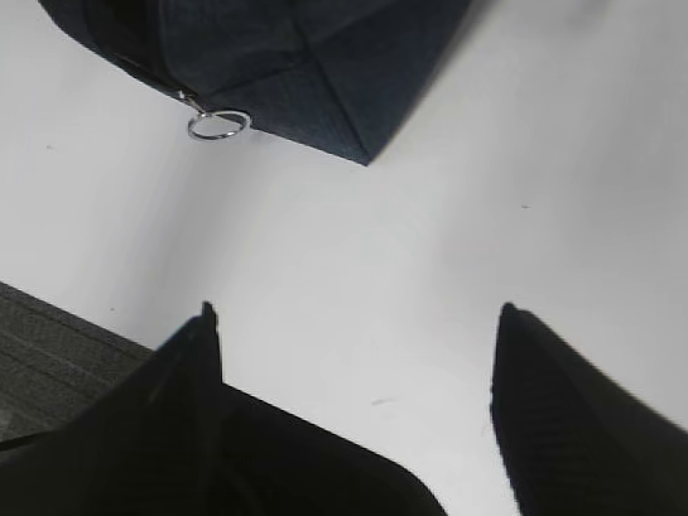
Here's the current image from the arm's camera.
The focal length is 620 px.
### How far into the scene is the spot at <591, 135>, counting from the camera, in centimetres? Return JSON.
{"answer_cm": 30.2}

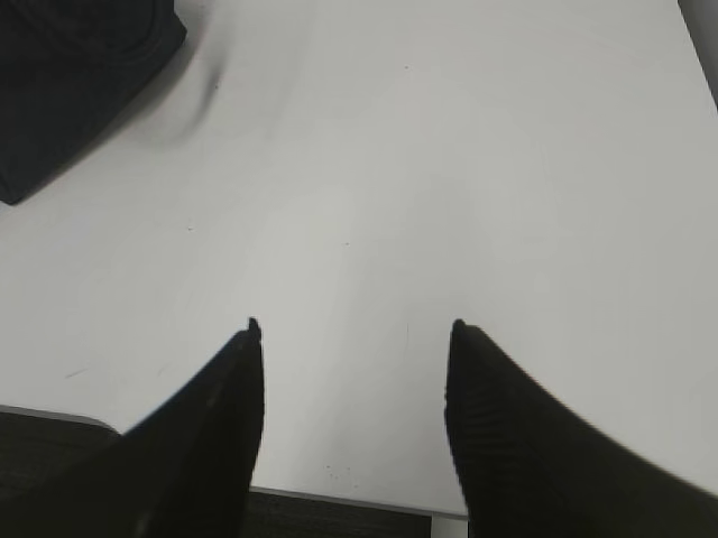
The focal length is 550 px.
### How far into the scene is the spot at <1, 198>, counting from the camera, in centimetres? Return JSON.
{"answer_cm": 39.5}

